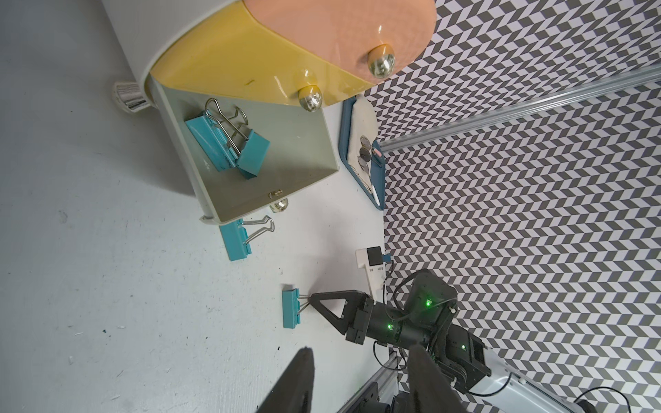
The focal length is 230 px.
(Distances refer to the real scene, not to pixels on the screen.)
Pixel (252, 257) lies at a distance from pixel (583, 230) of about 33.9 in.
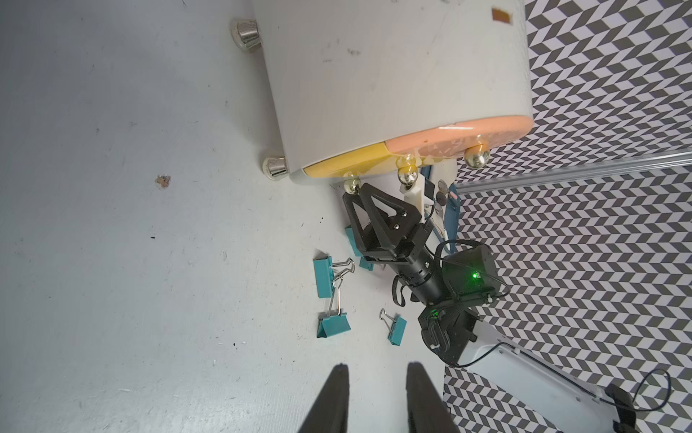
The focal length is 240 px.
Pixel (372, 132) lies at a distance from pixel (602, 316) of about 33.7 in.
